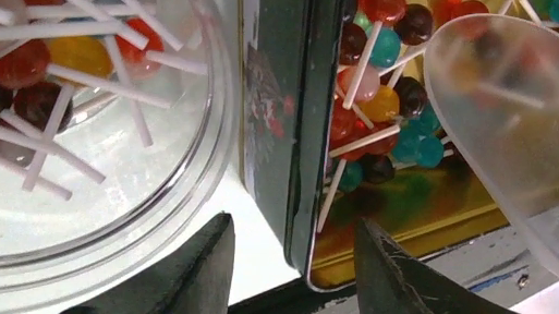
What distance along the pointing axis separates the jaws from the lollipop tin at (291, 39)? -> The lollipop tin at (291, 39): 1.5 cm.
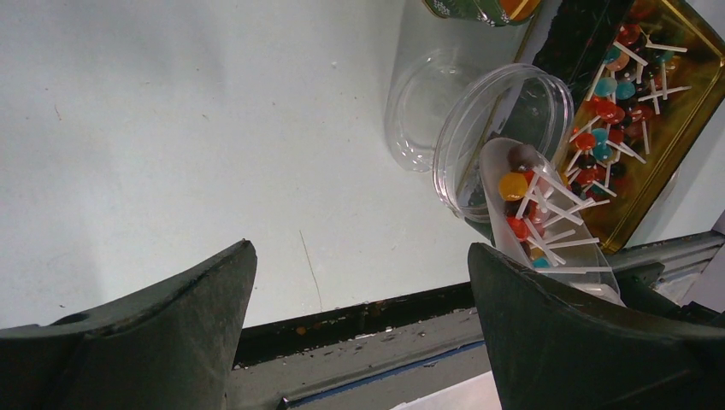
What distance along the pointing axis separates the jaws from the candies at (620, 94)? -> The candies at (620, 94): 16.8 cm.
